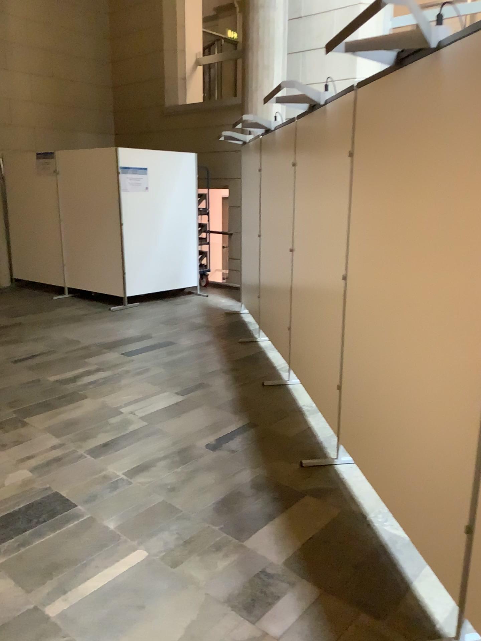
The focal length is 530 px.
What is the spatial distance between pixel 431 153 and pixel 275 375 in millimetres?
2740

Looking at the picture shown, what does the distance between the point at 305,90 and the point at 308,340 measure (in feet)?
4.98

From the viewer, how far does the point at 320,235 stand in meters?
3.15

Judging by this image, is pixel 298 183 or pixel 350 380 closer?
pixel 350 380

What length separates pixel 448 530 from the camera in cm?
179

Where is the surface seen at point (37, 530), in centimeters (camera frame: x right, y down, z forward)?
(-90, 94, 236)

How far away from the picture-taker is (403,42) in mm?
1842

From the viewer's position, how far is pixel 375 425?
240cm

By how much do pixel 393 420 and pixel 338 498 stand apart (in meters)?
0.64

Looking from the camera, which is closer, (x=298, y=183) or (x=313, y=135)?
(x=313, y=135)

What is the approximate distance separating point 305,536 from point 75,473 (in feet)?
4.15

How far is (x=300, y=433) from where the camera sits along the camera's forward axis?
3312 mm

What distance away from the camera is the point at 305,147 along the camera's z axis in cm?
344

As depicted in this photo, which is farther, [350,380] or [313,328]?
[313,328]

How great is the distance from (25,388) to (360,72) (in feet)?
10.2

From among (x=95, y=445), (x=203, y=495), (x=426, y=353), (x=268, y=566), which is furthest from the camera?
(x=95, y=445)

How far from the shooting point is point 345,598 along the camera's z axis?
198cm

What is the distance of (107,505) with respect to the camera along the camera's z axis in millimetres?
2541

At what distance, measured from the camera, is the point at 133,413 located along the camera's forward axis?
11.8 feet

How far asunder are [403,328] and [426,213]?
461 mm

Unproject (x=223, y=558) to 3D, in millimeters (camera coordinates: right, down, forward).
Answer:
(-76, 986, 2191)

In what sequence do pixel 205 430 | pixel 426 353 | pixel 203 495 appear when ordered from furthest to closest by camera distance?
pixel 205 430, pixel 203 495, pixel 426 353

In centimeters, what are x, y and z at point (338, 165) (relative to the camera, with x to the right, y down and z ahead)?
(51, -80, 279)
